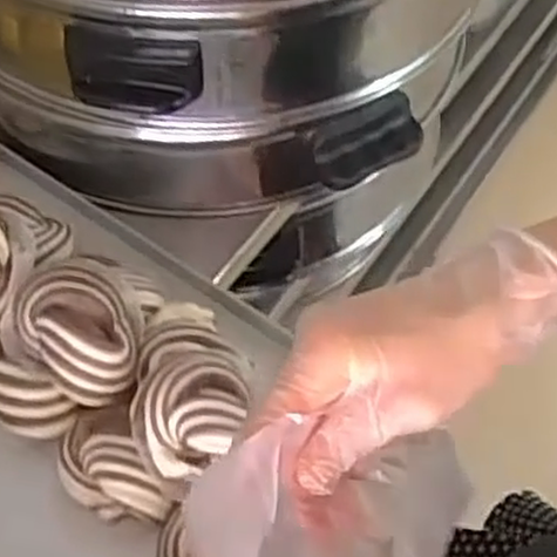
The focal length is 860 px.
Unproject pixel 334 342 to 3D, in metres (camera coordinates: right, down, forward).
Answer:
(0.022, 0.025, 0.347)

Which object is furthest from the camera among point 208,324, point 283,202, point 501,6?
point 501,6

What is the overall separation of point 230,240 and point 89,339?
0.622ft

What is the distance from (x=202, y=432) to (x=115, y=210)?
0.816ft

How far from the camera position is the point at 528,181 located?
6.508 feet

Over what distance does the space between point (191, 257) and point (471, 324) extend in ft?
1.35

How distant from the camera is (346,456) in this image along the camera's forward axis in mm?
364

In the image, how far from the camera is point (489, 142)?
1.32 metres

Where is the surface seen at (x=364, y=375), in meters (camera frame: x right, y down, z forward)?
(0.034, 0.038, 0.349)

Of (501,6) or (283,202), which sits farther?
(501,6)

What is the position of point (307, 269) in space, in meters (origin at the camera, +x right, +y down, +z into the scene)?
(0.029, -0.011, 0.865)

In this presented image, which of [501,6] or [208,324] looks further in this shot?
[501,6]

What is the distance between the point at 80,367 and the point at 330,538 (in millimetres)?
254

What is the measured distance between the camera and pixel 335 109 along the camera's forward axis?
0.63 m

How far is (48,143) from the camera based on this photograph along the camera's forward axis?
2.303 feet

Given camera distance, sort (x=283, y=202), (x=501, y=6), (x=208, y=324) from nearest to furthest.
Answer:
(x=208, y=324) → (x=283, y=202) → (x=501, y=6)

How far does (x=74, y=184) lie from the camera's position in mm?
711

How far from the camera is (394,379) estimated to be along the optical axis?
34.6cm

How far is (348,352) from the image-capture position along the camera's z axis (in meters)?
0.35

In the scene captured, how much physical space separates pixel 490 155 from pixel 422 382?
1.11 meters

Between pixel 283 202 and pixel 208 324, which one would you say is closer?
pixel 208 324

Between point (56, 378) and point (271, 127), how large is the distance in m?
0.23

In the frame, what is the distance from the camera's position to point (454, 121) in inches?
46.07
